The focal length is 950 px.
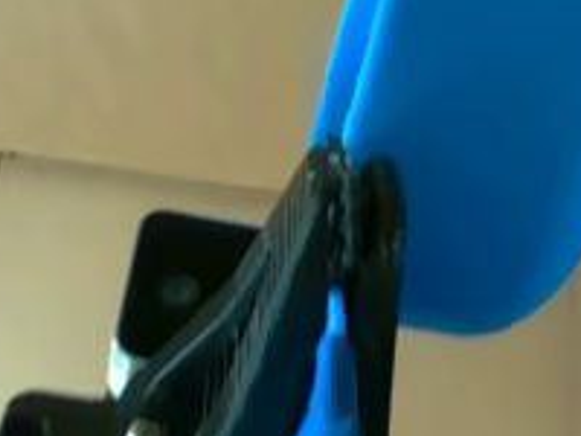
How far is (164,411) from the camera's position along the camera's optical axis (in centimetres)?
15.4

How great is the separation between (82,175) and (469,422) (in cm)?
50.1

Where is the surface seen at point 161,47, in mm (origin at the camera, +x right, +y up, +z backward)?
(-96, 126, -714)

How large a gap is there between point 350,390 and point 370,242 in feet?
0.06

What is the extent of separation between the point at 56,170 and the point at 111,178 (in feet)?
0.21

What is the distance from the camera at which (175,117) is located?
80.4 cm

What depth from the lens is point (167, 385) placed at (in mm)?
153

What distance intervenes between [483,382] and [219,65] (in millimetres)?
445

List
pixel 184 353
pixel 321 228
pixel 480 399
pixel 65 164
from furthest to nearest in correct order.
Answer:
pixel 65 164, pixel 480 399, pixel 184 353, pixel 321 228

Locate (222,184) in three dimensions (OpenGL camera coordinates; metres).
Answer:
(-0.066, 0.032, -0.923)

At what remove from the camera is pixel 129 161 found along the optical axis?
2.958 ft

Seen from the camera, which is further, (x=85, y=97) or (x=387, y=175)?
(x=85, y=97)

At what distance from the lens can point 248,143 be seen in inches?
32.71

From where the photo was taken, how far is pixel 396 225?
0.12 metres

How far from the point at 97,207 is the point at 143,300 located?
861 millimetres

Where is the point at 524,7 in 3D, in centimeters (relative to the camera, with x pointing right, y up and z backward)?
(3.3, 2.9, -13.3)

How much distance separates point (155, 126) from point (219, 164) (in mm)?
79

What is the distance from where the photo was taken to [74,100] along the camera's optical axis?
0.81 meters

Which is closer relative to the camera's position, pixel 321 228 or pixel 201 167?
pixel 321 228

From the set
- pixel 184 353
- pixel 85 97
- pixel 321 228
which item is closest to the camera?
pixel 321 228

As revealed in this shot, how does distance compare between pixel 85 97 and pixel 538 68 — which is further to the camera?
pixel 85 97

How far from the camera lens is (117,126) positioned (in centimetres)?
83.0

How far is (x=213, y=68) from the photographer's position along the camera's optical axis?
0.73 meters
